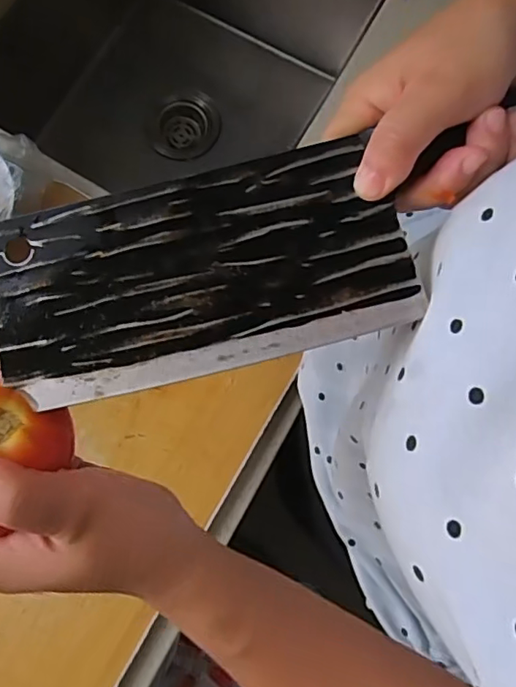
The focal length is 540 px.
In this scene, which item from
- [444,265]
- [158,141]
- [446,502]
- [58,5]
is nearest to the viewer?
[446,502]

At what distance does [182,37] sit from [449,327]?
2.518 feet

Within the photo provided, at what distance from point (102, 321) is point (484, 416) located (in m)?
0.145

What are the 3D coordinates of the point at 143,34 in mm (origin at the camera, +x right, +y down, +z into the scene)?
(-188, -516, 816)

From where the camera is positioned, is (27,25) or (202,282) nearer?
(202,282)

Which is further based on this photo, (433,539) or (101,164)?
(101,164)

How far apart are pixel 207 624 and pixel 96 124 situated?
67.9 centimetres

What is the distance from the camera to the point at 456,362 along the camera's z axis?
0.213 meters

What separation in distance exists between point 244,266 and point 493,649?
148mm

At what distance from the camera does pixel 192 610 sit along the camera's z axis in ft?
0.807

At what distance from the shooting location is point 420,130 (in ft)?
0.724

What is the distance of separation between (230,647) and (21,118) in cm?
97.4

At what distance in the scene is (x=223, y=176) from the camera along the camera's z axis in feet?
0.782

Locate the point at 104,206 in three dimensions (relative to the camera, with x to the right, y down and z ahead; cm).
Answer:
(-7.0, -6.2, 23.2)

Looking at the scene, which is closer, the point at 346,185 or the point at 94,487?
the point at 94,487

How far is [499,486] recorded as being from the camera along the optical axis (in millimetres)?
194

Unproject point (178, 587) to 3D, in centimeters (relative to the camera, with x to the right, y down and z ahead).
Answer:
(-3.5, 9.6, 24.2)

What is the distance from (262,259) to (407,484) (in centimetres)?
10.1

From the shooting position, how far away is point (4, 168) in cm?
42.8

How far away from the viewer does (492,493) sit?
194 mm

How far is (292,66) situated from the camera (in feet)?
2.493

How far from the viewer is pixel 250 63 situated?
778mm

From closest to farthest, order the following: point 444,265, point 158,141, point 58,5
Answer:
point 444,265 < point 158,141 < point 58,5
